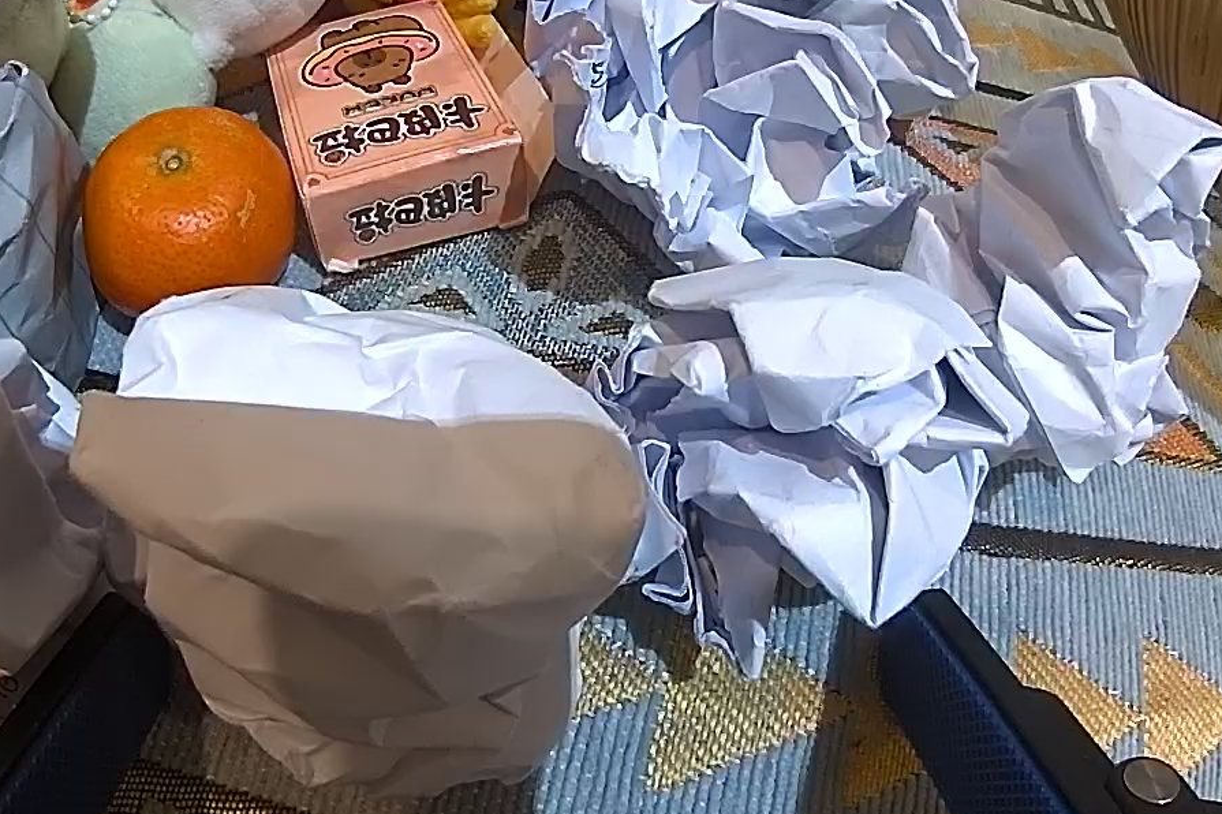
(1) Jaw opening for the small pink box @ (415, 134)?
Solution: About 47 mm.
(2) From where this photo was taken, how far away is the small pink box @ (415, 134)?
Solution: 143 mm, roughly.
